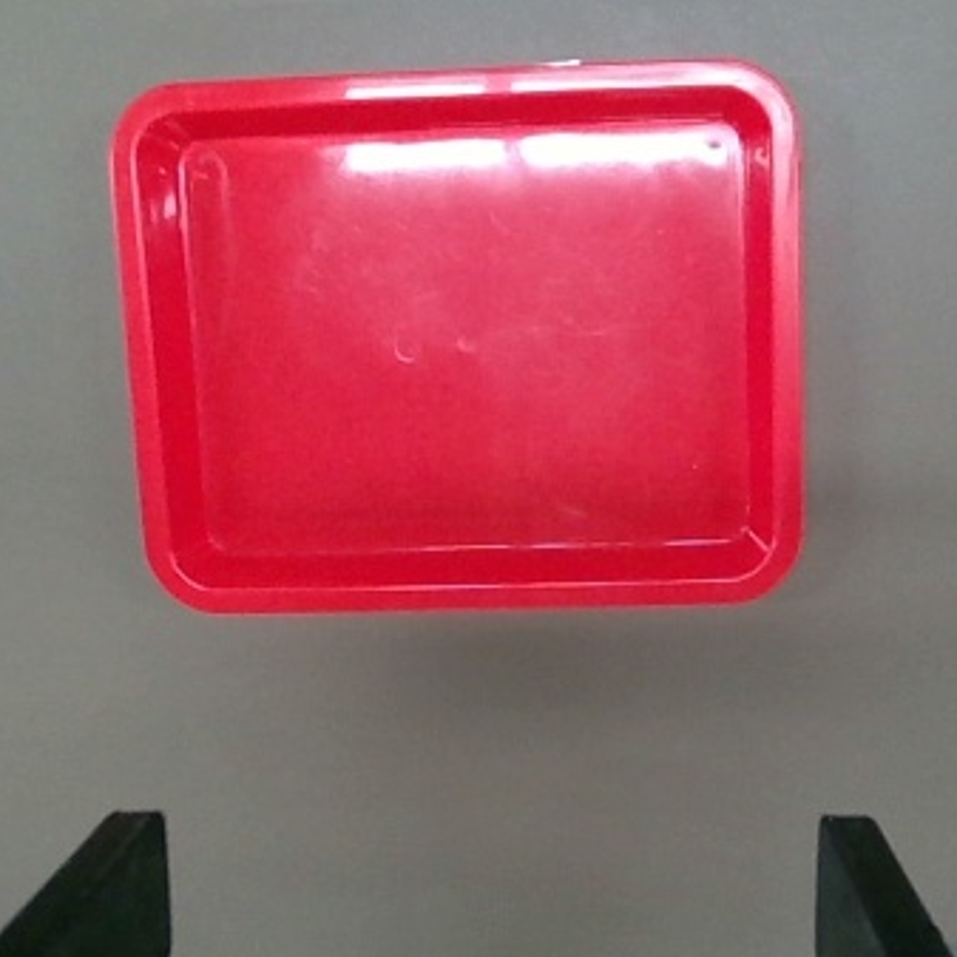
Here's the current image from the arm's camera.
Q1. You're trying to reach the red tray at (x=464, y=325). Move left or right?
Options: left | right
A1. left

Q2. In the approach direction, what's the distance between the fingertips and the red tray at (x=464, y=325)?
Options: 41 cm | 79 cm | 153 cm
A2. 41 cm

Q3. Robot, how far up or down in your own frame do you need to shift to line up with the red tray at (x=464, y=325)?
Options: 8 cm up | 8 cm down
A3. 8 cm up

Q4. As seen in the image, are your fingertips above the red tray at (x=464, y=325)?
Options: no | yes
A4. no

